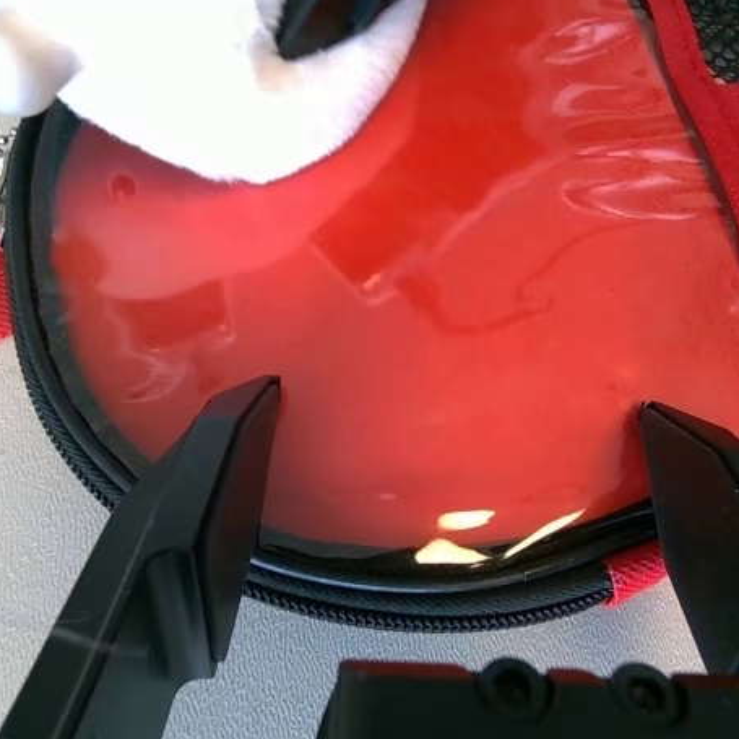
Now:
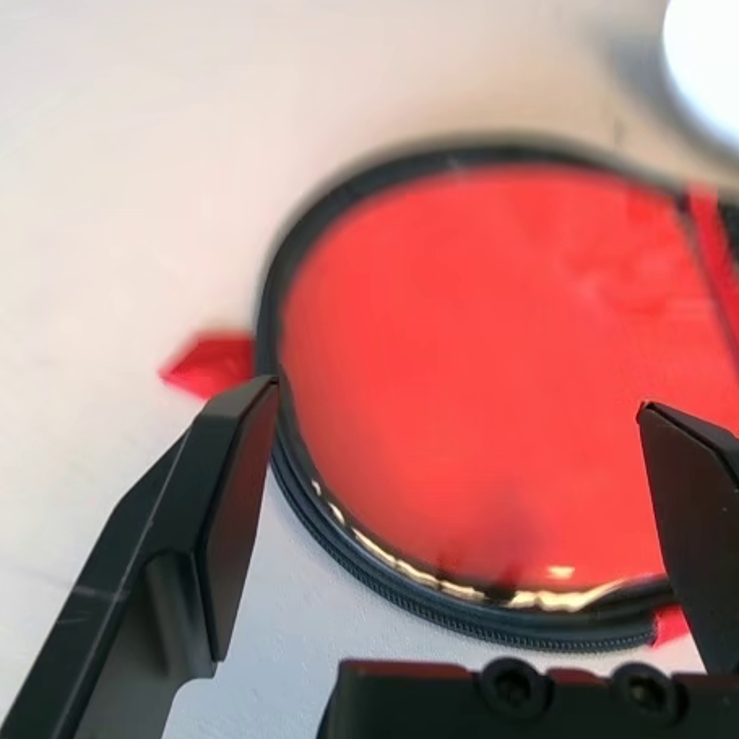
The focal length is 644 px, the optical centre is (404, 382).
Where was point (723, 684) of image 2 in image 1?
on the gripper
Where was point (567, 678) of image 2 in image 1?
on the gripper
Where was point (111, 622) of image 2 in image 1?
on the gripper
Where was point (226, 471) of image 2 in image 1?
on the gripper
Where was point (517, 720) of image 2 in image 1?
on the gripper
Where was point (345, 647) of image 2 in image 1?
hidden
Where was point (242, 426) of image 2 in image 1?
on the gripper
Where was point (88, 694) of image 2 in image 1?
on the gripper
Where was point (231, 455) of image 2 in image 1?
on the gripper
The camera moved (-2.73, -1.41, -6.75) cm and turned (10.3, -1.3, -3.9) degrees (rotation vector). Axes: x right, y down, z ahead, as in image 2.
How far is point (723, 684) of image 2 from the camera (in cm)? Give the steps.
Match in image 1: it moves with the camera, so can't triangulate
Estimated depth ~ 6.2 cm
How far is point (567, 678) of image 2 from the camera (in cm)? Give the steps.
Match in image 1: it moves with the camera, so can't triangulate
Estimated depth ~ 6.2 cm
